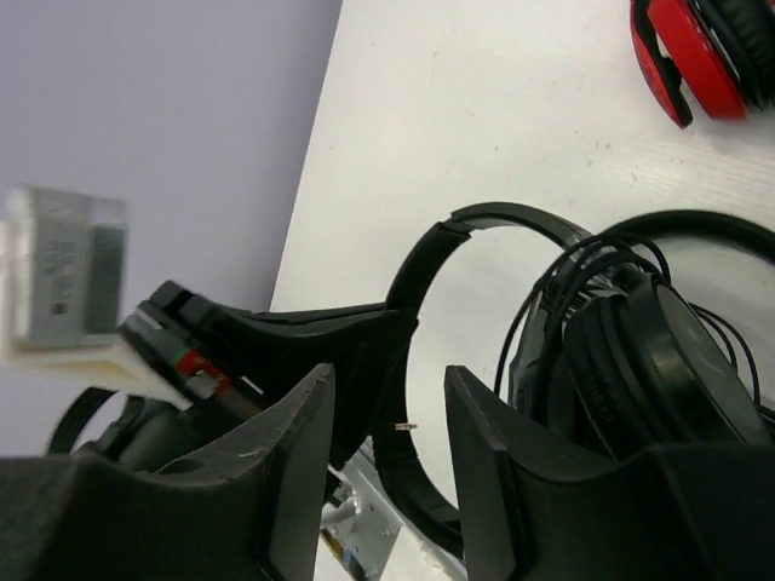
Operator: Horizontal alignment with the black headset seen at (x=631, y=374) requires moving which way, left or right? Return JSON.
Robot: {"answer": "right"}
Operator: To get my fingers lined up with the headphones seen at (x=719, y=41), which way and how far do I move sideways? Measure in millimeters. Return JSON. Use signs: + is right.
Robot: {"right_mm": 153}
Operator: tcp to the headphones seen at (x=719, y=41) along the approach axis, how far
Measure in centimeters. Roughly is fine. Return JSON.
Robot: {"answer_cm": 15}
